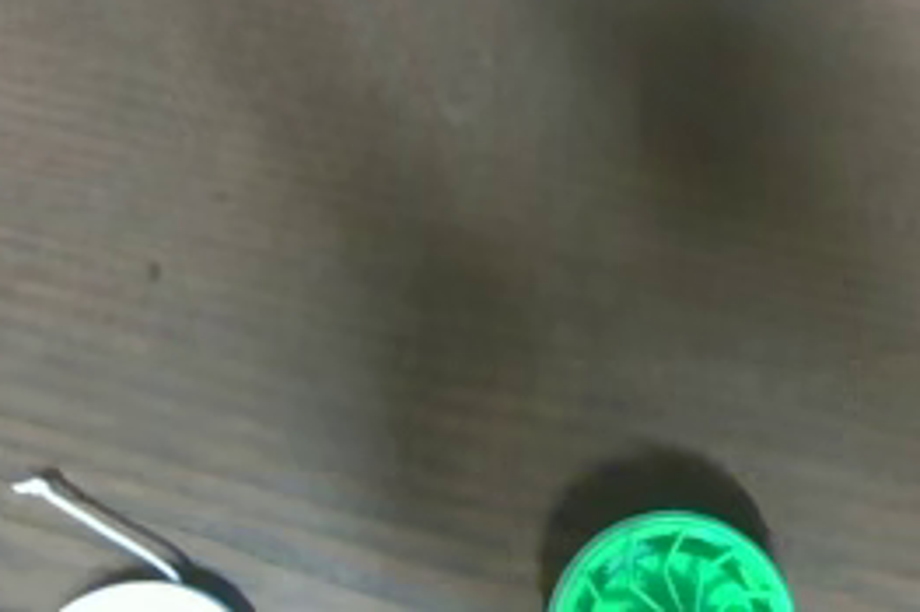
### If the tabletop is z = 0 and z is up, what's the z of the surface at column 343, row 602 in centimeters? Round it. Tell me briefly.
It's 0 centimetres up.

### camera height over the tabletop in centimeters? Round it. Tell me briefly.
It's 26 centimetres up.

